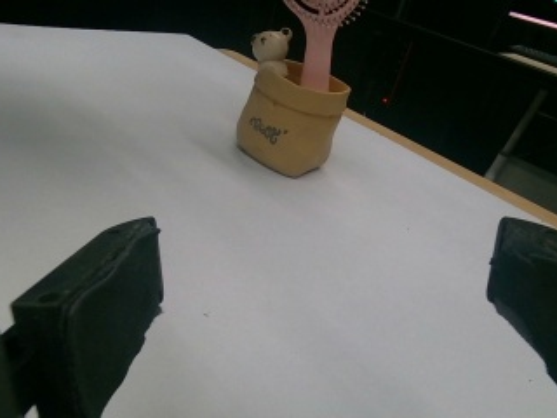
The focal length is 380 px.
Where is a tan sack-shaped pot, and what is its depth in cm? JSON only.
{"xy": [289, 117], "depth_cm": 29.5}
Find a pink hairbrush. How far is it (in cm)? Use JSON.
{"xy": [326, 21], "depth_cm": 29.5}
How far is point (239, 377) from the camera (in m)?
0.16
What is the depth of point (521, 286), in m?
0.08
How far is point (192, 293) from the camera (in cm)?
19.5
